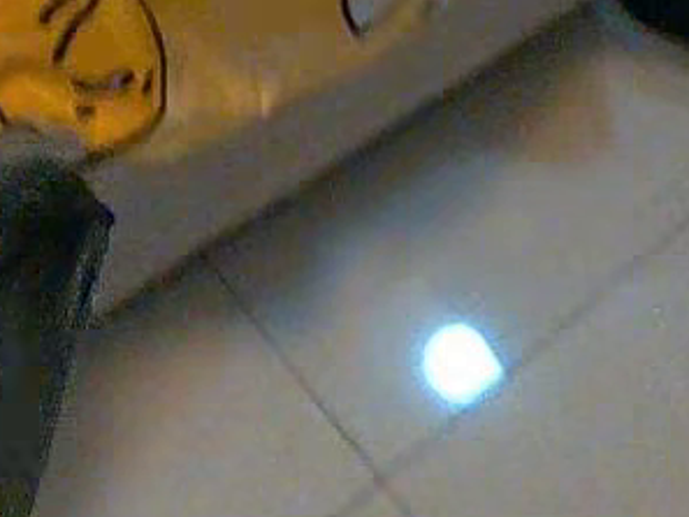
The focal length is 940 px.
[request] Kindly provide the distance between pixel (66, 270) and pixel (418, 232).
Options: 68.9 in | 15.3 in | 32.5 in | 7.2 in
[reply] 32.5 in
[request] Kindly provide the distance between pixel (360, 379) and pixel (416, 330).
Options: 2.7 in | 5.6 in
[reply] 2.7 in
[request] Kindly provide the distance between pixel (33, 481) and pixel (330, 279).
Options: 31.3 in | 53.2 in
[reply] 31.3 in
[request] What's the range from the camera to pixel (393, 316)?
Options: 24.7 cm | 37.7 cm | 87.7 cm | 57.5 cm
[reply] 87.7 cm
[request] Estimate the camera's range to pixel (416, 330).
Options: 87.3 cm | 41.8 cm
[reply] 87.3 cm
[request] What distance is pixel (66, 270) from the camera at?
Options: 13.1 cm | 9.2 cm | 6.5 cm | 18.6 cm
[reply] 9.2 cm
